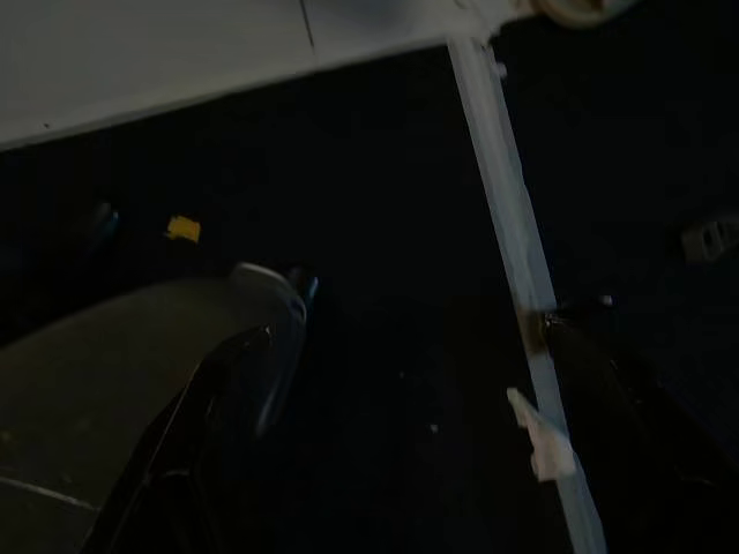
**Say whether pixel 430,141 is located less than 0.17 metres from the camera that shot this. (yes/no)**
no

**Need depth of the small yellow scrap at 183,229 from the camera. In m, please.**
approximately 0.337 metres

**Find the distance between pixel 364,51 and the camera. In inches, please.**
approximately 13.2 inches

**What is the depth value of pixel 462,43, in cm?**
approximately 32.0 centimetres

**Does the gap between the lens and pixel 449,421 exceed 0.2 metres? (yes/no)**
yes

